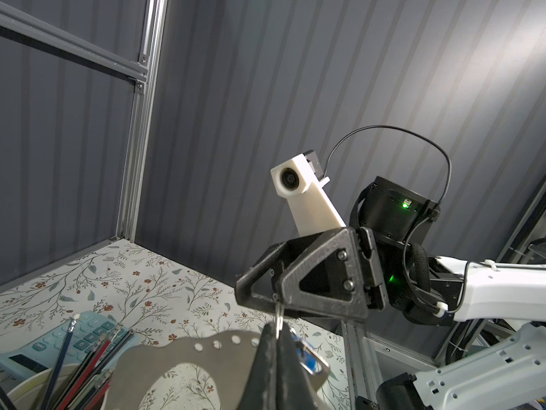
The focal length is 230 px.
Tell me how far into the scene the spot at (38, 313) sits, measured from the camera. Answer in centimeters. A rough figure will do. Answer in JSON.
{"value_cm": 43}
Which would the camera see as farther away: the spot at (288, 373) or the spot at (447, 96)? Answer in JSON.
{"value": "spot at (447, 96)"}
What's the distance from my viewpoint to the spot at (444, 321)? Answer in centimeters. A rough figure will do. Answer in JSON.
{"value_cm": 25}
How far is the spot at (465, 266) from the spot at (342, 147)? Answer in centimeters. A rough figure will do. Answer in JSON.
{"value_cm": 37}
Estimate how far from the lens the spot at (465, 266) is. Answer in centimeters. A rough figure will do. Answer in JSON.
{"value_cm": 28}
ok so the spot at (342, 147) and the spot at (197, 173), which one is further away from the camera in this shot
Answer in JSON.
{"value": "spot at (197, 173)"}
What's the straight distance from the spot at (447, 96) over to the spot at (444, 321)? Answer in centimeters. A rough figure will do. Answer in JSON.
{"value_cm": 48}
